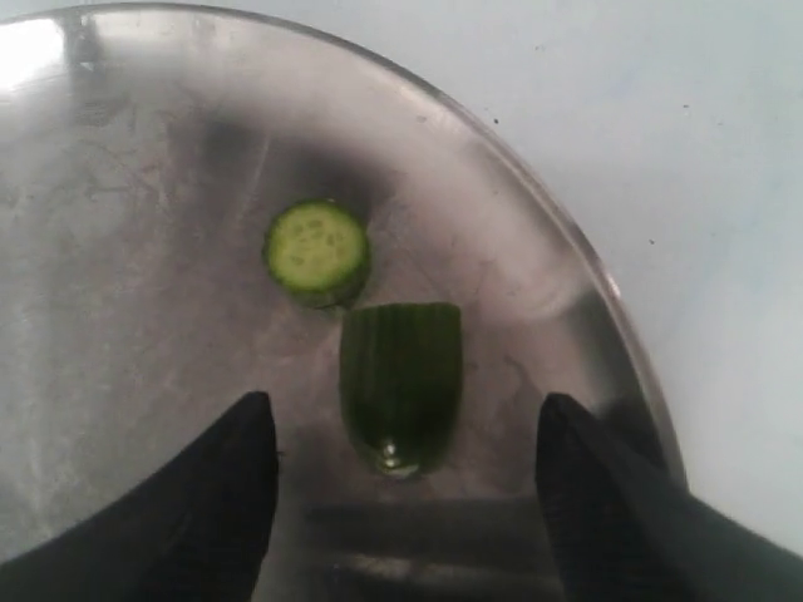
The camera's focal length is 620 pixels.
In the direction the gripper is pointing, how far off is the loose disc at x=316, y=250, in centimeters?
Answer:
Approximately 2.7 centimeters.
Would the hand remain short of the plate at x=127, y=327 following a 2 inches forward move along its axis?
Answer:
No.
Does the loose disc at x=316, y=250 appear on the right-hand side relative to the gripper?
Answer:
No.
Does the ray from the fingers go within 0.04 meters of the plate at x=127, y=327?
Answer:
No.
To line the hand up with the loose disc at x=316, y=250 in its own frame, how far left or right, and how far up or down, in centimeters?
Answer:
2.0 centimeters left and 2.9 centimeters up.
